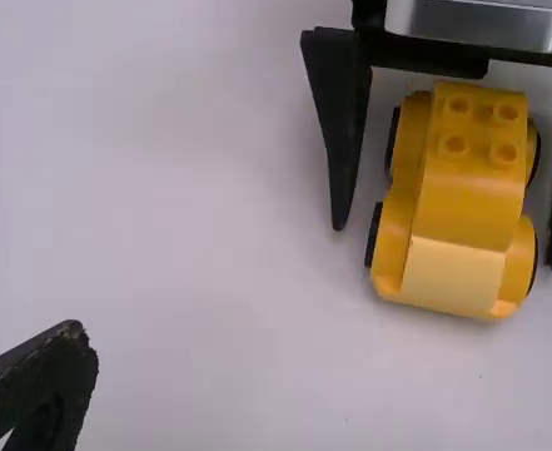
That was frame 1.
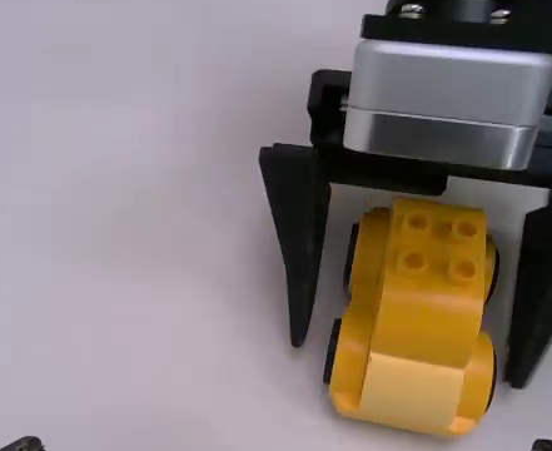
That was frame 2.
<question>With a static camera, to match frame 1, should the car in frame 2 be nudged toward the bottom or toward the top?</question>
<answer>toward the top</answer>
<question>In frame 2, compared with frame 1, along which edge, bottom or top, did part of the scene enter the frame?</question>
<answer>top</answer>
